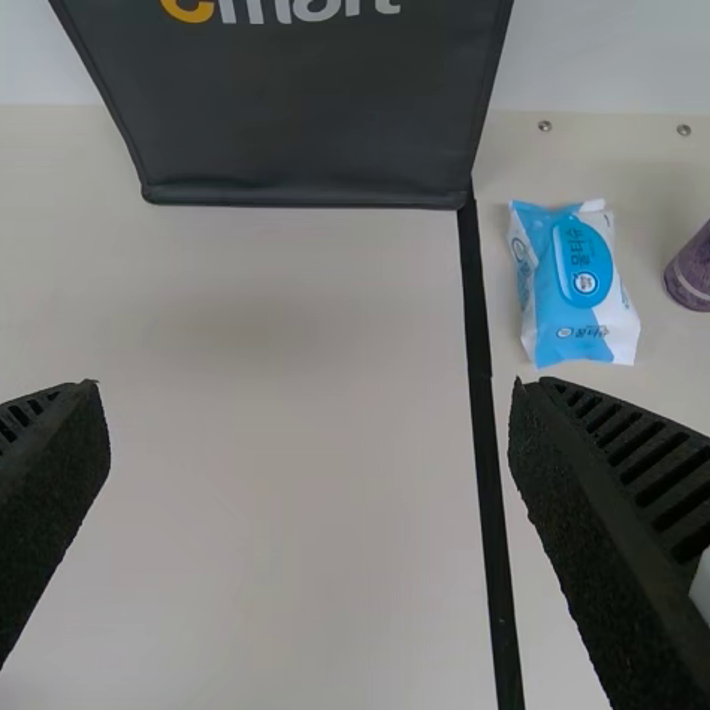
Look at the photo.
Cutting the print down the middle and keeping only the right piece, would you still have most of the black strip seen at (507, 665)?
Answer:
yes
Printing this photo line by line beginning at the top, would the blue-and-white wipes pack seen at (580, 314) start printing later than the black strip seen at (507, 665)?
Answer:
no
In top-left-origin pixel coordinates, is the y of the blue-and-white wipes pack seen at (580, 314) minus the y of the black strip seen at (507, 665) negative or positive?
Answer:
negative
